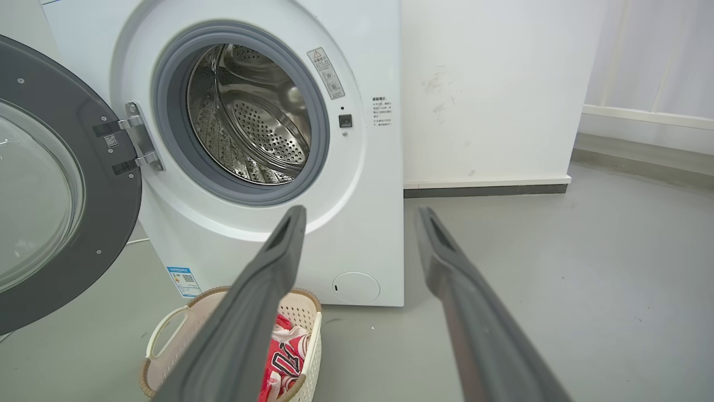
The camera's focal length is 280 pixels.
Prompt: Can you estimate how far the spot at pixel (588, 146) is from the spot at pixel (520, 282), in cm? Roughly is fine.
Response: 102 centimetres

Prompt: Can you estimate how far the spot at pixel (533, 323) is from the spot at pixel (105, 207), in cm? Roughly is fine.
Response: 93 centimetres

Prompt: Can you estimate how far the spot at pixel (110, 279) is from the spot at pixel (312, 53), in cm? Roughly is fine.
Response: 103 centimetres

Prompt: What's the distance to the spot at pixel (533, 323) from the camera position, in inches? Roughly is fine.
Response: 25 inches

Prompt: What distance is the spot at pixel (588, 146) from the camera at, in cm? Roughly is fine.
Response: 130 centimetres

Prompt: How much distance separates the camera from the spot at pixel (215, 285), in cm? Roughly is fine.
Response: 71 centimetres

